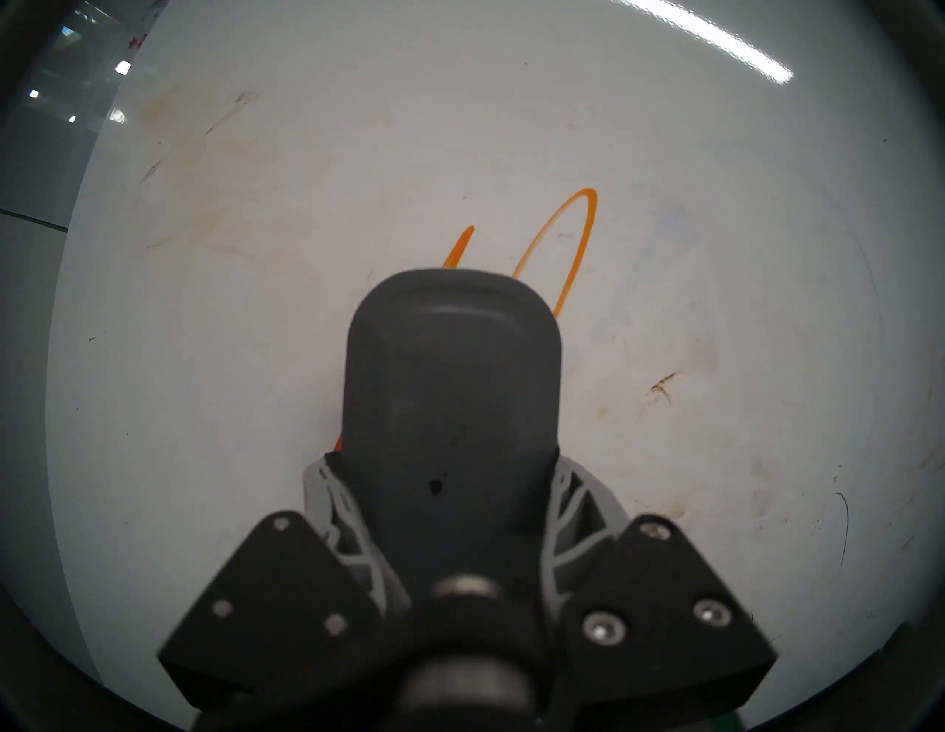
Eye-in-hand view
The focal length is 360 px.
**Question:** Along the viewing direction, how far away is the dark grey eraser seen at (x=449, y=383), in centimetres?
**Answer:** Approx. 9 centimetres

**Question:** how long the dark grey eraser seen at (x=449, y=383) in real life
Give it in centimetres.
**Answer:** Approx. 9 centimetres

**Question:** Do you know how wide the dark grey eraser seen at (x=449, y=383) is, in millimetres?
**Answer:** Approx. 60 millimetres

